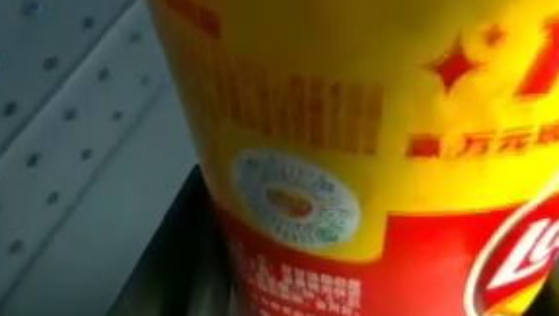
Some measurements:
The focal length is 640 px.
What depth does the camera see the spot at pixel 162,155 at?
The depth is 30.0 centimeters.
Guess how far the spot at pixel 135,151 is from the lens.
29.9 centimeters.
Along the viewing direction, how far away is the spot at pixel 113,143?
It's roughly 29.4 centimeters from the lens.
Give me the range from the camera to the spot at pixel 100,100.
Approximately 27.9 centimeters.
